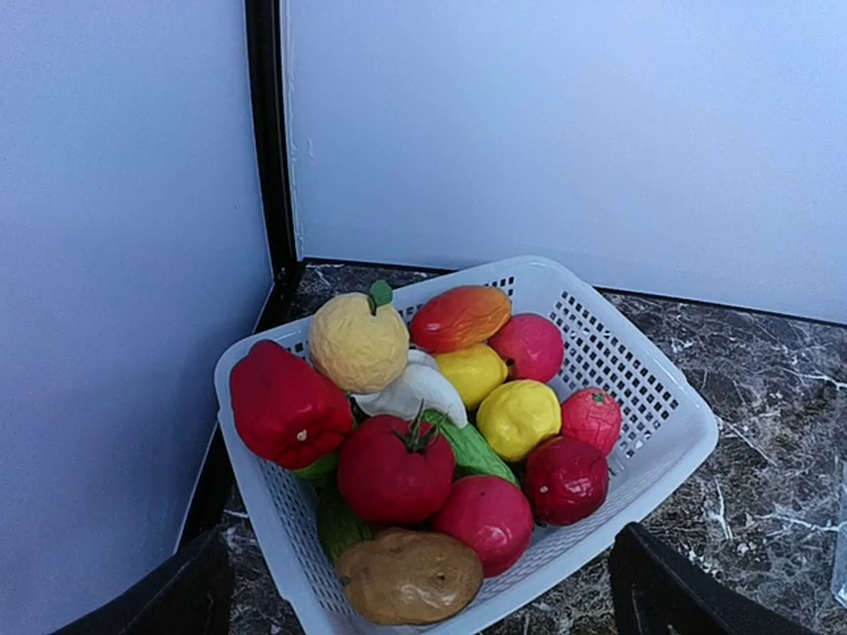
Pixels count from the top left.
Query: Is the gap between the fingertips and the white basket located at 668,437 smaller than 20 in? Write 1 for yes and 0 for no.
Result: 1
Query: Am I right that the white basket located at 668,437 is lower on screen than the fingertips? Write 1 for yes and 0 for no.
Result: 0.
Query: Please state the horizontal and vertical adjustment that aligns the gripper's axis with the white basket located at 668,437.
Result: Right by 22.0 cm / down by 14.6 cm.
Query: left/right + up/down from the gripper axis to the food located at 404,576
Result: Left by 0.7 cm / down by 12.9 cm.
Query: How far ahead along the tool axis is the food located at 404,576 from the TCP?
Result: 8.2 cm.
